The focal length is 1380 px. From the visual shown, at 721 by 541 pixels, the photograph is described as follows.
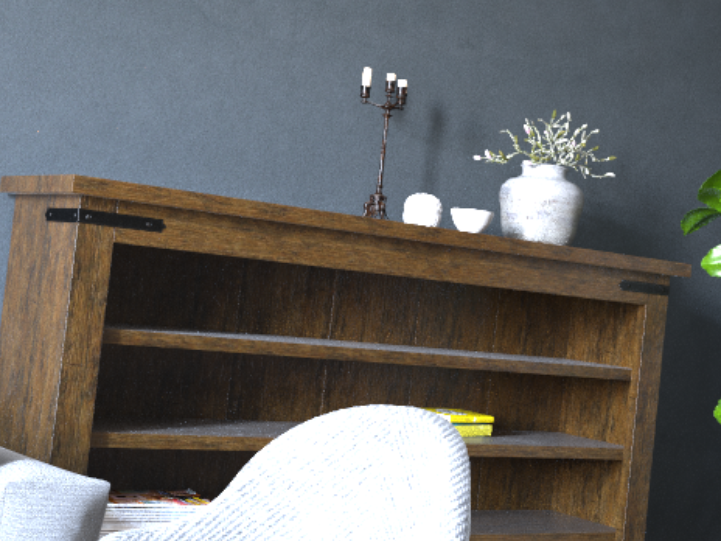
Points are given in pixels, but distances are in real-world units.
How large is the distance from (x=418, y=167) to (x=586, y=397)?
0.90m

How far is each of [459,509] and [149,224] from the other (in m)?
1.36

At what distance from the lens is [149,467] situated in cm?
355

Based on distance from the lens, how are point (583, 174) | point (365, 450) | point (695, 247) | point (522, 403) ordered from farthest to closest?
point (695, 247)
point (522, 403)
point (583, 174)
point (365, 450)

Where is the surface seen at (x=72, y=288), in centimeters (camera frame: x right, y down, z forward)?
(-62, 4, 301)

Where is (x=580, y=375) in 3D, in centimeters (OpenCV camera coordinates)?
(62, 30, 390)

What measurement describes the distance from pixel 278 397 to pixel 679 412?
162cm

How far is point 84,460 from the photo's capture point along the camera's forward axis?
10.00 ft

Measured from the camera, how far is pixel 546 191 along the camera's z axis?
385 cm

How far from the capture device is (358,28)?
3.89 m

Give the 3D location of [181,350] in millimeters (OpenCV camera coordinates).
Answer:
(-462, 206, 3586)

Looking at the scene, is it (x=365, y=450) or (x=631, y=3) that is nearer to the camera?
(x=365, y=450)

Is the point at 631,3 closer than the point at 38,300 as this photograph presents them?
No

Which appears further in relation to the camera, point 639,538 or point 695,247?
point 695,247

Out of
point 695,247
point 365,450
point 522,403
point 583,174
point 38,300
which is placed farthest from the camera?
point 695,247

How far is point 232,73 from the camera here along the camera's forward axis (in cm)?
368

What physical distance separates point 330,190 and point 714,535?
200 cm

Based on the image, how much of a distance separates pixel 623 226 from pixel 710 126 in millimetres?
537

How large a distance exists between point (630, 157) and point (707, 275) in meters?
0.55

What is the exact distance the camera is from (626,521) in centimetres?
398

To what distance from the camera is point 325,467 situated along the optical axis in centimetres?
222

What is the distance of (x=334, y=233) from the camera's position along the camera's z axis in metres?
3.38

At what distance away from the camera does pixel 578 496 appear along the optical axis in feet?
13.9
